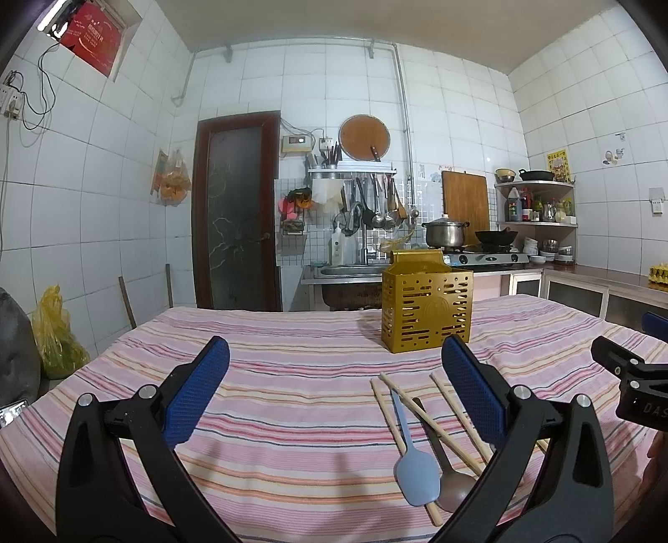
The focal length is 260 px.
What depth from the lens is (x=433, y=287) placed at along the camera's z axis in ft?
1.302

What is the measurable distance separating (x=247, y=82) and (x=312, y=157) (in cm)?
89.0

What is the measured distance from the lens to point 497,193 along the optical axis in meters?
1.812

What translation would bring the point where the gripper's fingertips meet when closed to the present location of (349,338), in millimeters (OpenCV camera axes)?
(28, 97, 326)

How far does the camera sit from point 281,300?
177.2 centimetres

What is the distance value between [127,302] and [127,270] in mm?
194

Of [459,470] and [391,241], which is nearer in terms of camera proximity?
[459,470]

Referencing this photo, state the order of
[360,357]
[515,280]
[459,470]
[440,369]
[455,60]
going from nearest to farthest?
[459,470] < [440,369] < [360,357] < [515,280] < [455,60]

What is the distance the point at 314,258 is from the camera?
1747mm

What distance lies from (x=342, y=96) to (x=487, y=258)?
1.523 meters

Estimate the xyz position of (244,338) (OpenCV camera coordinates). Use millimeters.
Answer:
(-165, 135, 445)

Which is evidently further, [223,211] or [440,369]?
[223,211]

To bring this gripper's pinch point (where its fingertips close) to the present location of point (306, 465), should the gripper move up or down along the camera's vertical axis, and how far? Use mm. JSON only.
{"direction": "down", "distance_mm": 134}

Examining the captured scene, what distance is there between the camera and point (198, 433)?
0.626ft

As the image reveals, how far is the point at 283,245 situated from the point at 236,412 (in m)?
1.541

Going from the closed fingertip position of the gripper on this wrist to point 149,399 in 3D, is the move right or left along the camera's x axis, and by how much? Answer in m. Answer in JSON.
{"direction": "left", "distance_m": 0.055}

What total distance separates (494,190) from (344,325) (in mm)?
2001

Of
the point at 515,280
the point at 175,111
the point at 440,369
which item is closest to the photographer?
the point at 440,369

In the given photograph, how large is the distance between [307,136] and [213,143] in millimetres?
720

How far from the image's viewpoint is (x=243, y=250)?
1738 mm

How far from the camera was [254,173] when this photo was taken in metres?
1.678

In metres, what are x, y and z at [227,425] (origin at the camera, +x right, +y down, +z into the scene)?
(-0.110, 0.164, 0.212)

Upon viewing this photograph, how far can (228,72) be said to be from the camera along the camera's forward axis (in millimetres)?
1542

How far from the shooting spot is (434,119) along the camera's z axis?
171.8 centimetres

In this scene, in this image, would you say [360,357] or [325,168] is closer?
[360,357]

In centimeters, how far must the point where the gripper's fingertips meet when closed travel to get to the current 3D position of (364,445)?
14.8

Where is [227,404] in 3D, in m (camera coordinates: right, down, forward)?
(-0.123, 0.160, 0.248)
